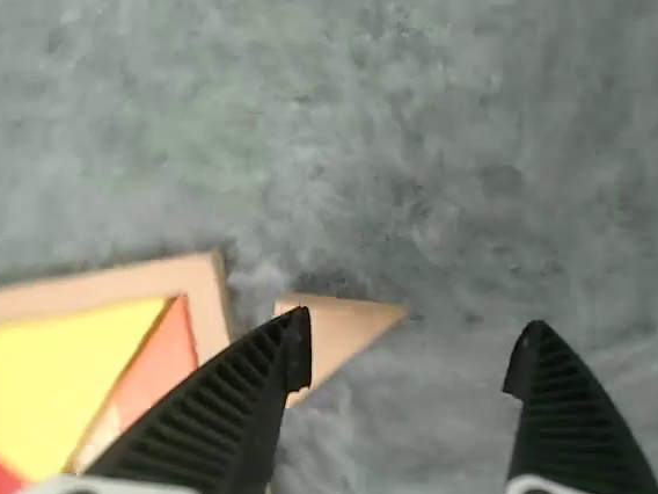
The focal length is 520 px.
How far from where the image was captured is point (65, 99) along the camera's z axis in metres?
0.160

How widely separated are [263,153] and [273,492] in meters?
0.101

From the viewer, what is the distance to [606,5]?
0.453ft

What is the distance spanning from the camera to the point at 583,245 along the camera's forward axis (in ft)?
0.461

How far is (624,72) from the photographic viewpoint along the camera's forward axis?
5.43 inches

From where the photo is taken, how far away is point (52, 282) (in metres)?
0.152

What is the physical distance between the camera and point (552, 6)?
0.460ft

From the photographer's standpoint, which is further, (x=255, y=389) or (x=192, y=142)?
(x=192, y=142)

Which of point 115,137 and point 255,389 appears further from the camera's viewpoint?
point 115,137

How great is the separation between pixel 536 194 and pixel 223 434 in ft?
0.336

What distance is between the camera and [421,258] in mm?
147

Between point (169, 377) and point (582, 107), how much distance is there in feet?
0.448

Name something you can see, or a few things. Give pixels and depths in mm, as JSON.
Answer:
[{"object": "tan triangle", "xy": [348, 321], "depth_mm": 147}]

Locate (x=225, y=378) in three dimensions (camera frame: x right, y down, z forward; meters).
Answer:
(-0.020, 0.025, 0.102)

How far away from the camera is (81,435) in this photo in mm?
155

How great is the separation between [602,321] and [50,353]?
0.509 ft

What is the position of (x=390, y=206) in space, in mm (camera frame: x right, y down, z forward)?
(18, -11, 148)

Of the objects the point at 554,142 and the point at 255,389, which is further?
the point at 554,142
